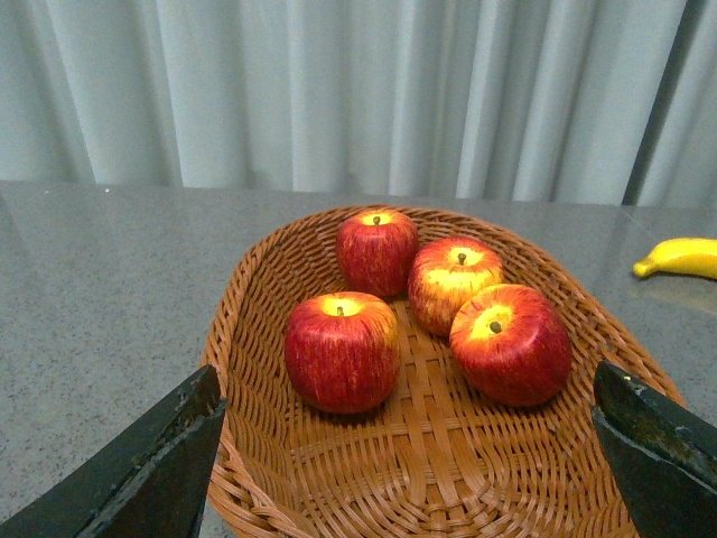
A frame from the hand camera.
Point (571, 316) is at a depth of 29.5 centimeters.
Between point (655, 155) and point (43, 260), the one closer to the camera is point (43, 260).
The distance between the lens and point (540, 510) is 22.0 centimeters.
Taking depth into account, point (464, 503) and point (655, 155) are 60.2 centimeters apart.
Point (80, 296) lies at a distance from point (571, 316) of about 40.6 centimeters.
